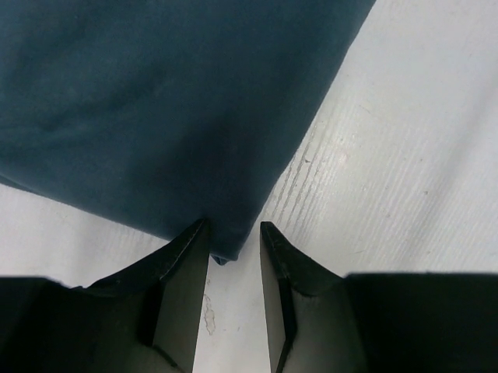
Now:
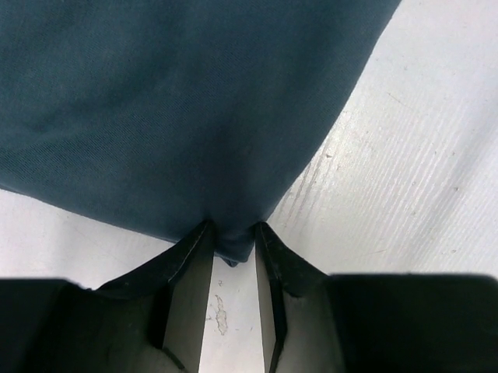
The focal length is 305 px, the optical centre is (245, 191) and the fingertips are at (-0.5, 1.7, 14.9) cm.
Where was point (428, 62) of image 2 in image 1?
[393, 78]
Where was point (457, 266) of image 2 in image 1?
[433, 266]
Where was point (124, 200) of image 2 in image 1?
[118, 195]
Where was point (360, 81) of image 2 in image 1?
[333, 91]
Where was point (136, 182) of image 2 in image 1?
[130, 176]
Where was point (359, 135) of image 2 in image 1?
[334, 142]
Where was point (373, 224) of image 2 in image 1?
[351, 225]
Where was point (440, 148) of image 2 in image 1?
[408, 154]
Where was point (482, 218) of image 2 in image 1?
[452, 221]
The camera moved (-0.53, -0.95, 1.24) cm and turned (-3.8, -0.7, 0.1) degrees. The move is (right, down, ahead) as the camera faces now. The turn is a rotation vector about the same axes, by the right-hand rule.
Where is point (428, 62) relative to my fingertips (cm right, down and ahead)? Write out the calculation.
Match in image 1: (393, 78)
Lens distortion: small
Without the rotation = (393, 78) rotated by (3.8, 0.7, -0.1) degrees = (402, 53)
Disparity in x = 402 - 428 = -26 px
Pixels from centre = 402 - 245 = 157 px
Depth = (focal length * move right - pixels from centre * move ahead) / disparity = (305 * (-0.53) - 157 * 1.24) / (-26) = (-161.65 - 194.68) / (-26) = -356.33 / (-26) = 13.7 cm
Right of the camera = (x - centre x) * depth / focal length = (428 - 245) * 13.7 / 305 = 8.2 cm
Down from the camera = (y - centre y) * depth / focal length = (62 - 191) * 13.7 / 305 = -5.8 cm
Offset = (right, down, depth) - fingertips = (8.2, -5.8, 13.7) - (-0.5, 1.7, 14.9) = (8.7, -7.5, -1.2) cm
Between the fingers? no
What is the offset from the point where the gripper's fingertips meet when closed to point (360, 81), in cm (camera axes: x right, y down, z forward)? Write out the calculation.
Match in image 1: (333, 91)
Lens distortion: small
Without the rotation = (333, 91) rotated by (3.8, 0.7, -0.1) degrees = (339, 67)
Disparity in x = 339 - 360 = -21 px
Pixels from centre = 339 - 245 = 94 px
Depth = (focal length * move right - pixels from centre * move ahead) / disparity = (305 * (-0.53) - 94 * 1.24) / (-21) = (-161.65 - 116.56) / (-21) = -278.21 / (-21) = 13.2 cm
Right of the camera = (x - centre x) * depth / focal length = (360 - 245) * 13.2 / 305 = 5.0 cm
Down from the camera = (y - centre y) * depth / focal length = (81 - 191) * 13.2 / 305 = -4.8 cm
Offset = (right, down, depth) - fingertips = (5.0, -4.8, 13.2) - (-0.5, 1.7, 14.9) = (5.5, -6.5, -1.7) cm
Between the fingers? no
